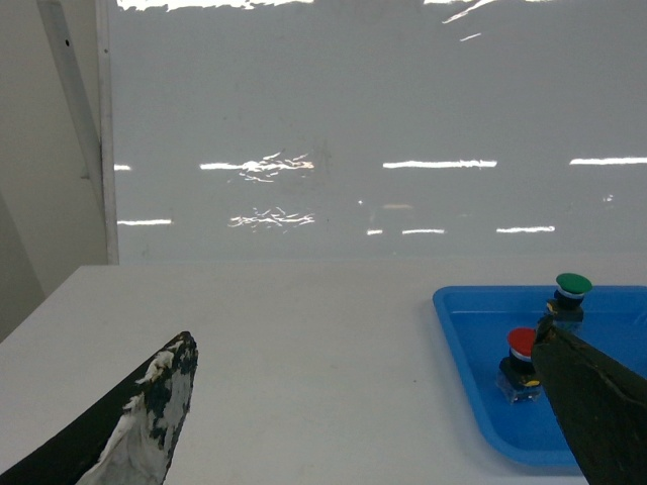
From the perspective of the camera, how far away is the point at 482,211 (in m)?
0.701

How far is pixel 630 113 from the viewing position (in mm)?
692

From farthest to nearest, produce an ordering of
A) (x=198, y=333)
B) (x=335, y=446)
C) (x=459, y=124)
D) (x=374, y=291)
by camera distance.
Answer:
(x=459, y=124)
(x=374, y=291)
(x=198, y=333)
(x=335, y=446)

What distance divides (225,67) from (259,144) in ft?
0.433

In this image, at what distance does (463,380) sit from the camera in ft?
1.341

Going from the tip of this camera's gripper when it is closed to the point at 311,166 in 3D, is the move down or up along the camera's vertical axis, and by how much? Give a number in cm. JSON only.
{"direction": "up", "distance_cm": 16.8}

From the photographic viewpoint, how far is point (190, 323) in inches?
21.59

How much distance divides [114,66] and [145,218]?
24.7cm

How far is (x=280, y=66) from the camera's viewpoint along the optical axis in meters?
0.654

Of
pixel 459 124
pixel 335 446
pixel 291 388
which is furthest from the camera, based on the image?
pixel 459 124

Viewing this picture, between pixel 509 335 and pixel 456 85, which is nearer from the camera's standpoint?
pixel 509 335

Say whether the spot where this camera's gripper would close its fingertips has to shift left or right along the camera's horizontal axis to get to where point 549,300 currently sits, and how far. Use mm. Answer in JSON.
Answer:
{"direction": "right", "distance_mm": 256}

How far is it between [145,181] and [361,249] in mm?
377

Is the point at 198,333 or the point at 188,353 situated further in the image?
the point at 198,333

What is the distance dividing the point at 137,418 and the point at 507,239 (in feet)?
2.364

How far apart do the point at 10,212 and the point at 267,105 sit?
51.0cm

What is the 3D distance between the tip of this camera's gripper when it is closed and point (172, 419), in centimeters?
4.7

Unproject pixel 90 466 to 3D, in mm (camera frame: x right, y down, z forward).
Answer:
(-38, 33, 63)

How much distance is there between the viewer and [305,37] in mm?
652

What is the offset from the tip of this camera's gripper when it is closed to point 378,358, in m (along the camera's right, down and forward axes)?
(0.044, 0.102, 0.386)

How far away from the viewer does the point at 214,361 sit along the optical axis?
488 millimetres

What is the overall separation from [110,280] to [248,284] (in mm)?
220

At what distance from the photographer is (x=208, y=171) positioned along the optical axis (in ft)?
2.219

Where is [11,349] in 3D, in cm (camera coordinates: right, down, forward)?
(-40.3, 11.9, 51.0)

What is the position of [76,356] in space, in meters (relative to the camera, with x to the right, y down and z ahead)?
(-0.316, 0.126, 0.499)

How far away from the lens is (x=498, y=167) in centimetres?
69.2

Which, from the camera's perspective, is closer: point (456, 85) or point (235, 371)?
point (235, 371)
